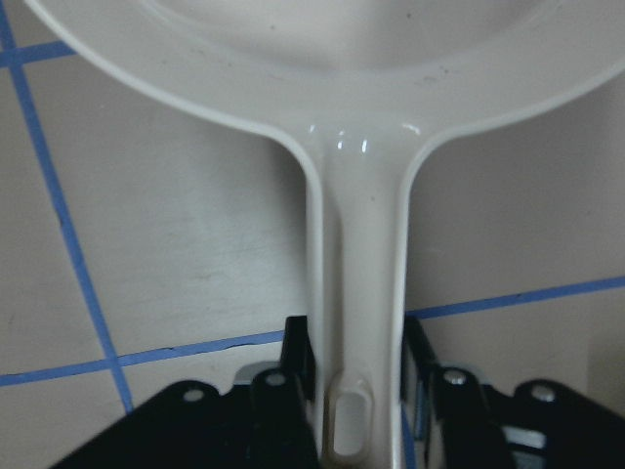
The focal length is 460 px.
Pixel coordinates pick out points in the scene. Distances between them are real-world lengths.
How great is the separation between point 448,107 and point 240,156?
20.1 cm

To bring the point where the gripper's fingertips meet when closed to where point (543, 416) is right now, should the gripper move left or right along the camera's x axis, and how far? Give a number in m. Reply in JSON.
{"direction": "right", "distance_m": 0.037}

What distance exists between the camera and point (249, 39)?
7.10 inches

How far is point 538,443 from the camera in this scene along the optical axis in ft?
0.33

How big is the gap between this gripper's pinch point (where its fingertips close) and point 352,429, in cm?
3.1

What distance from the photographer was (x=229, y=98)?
0.504 ft

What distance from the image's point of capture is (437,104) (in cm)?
15.8

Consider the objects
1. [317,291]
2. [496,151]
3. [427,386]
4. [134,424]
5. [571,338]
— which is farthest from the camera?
[571,338]

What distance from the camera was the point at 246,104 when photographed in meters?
0.15

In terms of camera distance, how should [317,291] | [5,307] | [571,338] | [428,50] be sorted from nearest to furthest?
[317,291]
[428,50]
[5,307]
[571,338]

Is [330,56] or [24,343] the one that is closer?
[330,56]

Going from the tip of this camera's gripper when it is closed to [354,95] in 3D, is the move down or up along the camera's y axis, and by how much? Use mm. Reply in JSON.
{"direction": "up", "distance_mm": 90}

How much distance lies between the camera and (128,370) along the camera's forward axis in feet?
1.25

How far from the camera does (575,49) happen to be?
0.483 feet

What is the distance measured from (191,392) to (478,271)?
0.30 metres

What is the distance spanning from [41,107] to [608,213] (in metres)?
0.42

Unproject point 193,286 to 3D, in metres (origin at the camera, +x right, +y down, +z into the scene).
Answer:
(-0.099, 0.042, 0.357)

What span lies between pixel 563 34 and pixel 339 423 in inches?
6.11

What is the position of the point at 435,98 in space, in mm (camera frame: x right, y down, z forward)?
(40, -48, 162)

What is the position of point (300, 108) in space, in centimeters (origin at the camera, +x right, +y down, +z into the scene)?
(-0.7, -4.4, 16.1)

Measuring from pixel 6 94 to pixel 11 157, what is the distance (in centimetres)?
4.4

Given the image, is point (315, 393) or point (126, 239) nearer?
point (315, 393)

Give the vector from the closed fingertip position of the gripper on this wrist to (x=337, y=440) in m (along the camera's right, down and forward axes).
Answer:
(-0.006, 0.035, 0.004)

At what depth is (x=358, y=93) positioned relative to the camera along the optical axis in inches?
6.80

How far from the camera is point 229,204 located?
1.107ft

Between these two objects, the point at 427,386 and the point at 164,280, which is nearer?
the point at 427,386

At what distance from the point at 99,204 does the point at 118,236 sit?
0.090 feet
